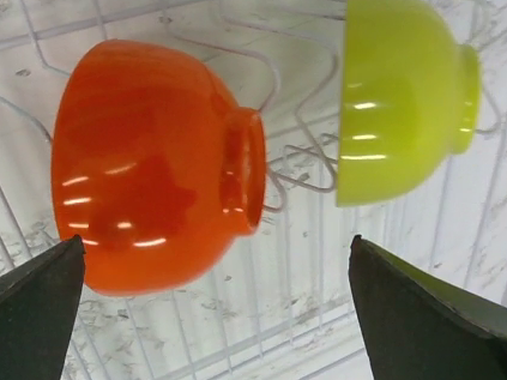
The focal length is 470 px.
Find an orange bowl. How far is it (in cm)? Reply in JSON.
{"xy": [160, 156], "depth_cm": 16.5}
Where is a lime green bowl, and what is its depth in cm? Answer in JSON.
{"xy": [410, 80], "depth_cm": 19.9}
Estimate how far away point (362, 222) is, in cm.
39.8
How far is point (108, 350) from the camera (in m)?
0.354
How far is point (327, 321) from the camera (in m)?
0.450
